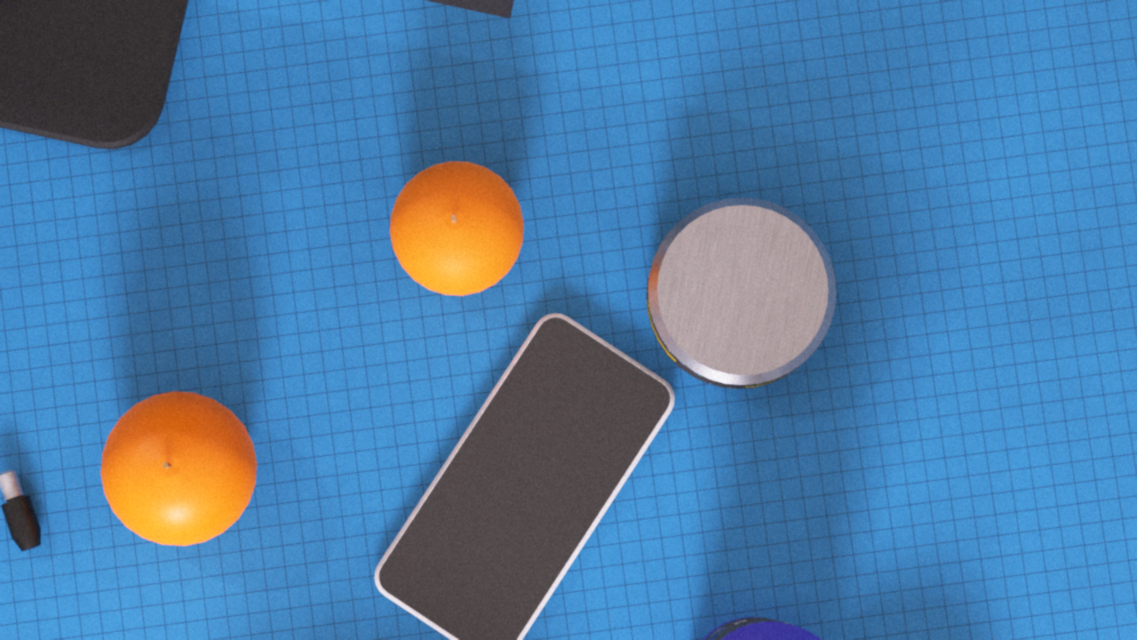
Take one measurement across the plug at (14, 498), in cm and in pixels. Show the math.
Physical span ≈ 3.7 cm
Edges: (5, 471), (31, 548)
Span in pixels = sqrt((31 - 5)^2 + (548 - 471)^2) = 81 px
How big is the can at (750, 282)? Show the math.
Physical span ≈ 8.6 cm
Edges: (673, 360), (808, 225)
Span in pixels = sqrt((808 - 673)^2 + (360 - 225)^2) = 191 px
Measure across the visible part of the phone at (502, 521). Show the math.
Physical span ≈ 15.2 cm
Edges: (433, 627), (616, 348)
Span in pixels = sqrt((616 - 433)^2 + (627 - 348)^2) = 334 px
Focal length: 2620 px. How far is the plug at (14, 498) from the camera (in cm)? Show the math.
Distance = focal length * physical span / span in pixels = 2620 * 3.7 / 81 = 119.7 cm
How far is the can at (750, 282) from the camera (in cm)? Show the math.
Distance = focal length * physical span / span in pixels = 2620 * 8.6 / 191 = 118.0 cm
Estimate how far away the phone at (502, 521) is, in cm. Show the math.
Distance = focal length * physical span / span in pixels = 2620 * 15.2 / 334 = 119.2 cm
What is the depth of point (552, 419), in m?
1.199
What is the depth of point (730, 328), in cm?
117.6
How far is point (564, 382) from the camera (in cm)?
120.1
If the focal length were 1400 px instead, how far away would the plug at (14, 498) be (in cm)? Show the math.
Distance = focal length * physical span / span in pixels = 1400 * 3.7 / 81 = 64.0 cm
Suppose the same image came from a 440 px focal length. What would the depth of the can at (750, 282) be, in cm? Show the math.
Distance = focal length * physical span / span in pixels = 440 * 8.6 / 191 = 19.8 cm
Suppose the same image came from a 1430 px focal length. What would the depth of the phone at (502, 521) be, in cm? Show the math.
Distance = focal length * physical span / span in pixels = 1430 * 15.2 / 334 = 65.1 cm
